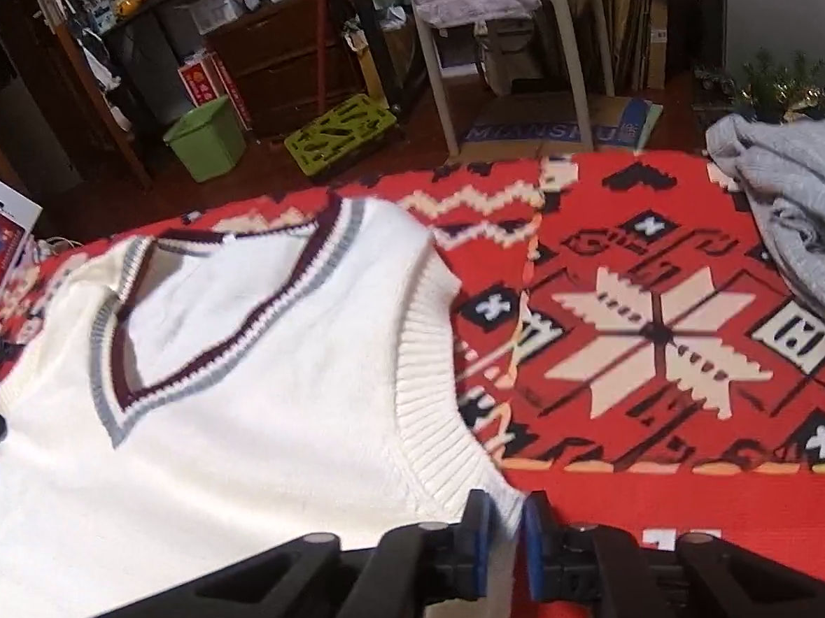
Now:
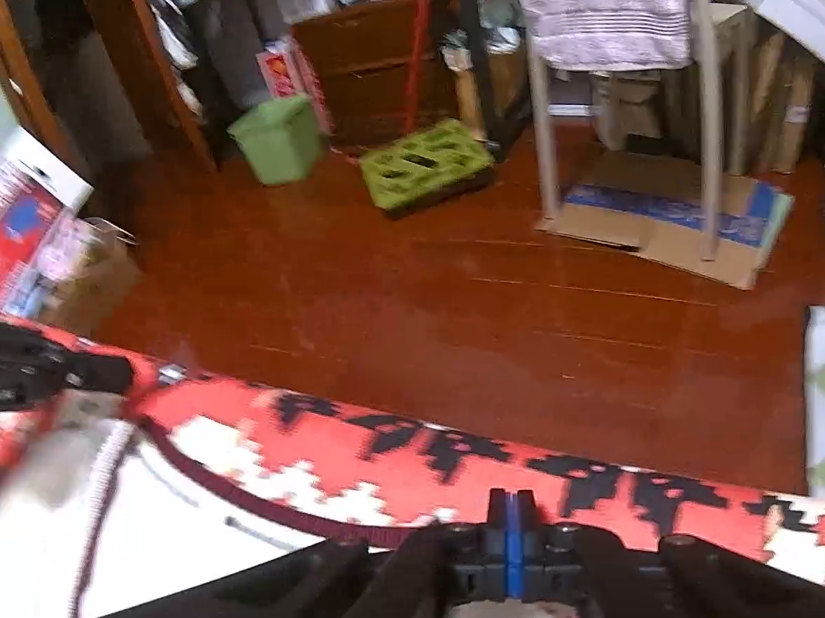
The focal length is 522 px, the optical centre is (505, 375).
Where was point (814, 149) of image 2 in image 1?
[684, 65]
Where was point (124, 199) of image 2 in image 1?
[69, 221]
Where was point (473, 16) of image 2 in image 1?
[366, 2]
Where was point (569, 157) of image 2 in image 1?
[466, 108]
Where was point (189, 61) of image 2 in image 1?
[116, 84]
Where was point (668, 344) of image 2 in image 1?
hidden
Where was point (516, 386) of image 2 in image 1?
hidden
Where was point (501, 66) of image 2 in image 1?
[395, 40]
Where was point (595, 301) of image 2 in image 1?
hidden
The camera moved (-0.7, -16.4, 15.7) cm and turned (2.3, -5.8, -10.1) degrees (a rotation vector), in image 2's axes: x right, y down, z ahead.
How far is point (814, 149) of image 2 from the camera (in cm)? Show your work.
Match in image 1: (684, 65)
Lens distortion: too large to triangulate
Depth ≈ 108.3 cm
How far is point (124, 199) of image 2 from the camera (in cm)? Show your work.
Match in image 1: (69, 221)
Lens distortion: too large to triangulate
Depth ≈ 187.7 cm
